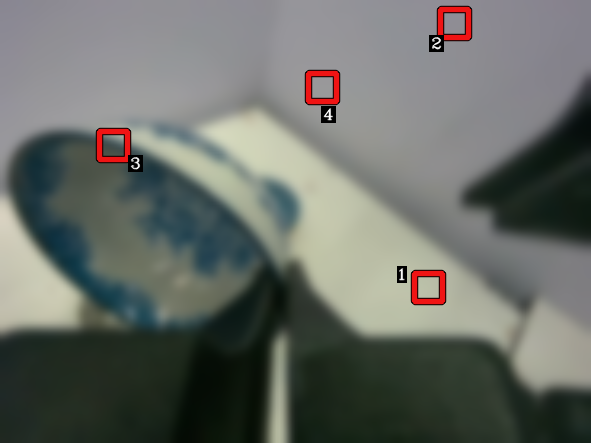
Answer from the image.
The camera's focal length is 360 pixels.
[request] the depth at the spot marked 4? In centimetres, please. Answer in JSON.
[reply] {"value_cm": 74.7}
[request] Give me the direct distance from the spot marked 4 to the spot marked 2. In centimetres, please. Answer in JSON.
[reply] {"value_cm": 28.0}
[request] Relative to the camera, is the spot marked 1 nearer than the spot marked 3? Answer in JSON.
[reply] {"value": false}
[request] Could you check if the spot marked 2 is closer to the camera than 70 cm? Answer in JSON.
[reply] {"value": true}
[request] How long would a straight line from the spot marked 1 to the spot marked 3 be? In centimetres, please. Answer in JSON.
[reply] {"value_cm": 59.1}
